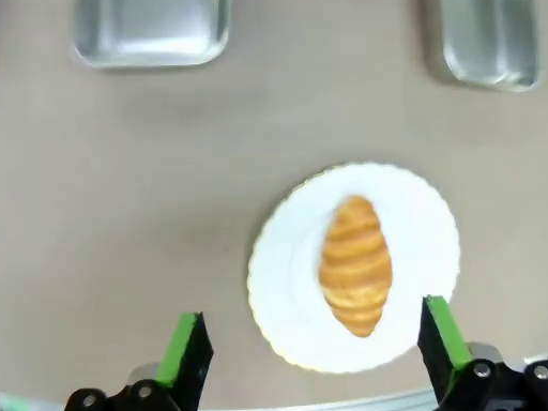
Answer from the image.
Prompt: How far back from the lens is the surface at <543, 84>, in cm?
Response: 38.2 centimeters.

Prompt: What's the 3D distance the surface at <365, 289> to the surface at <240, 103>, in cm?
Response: 20.0 centimeters.

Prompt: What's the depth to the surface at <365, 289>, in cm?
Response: 33.7 centimeters.

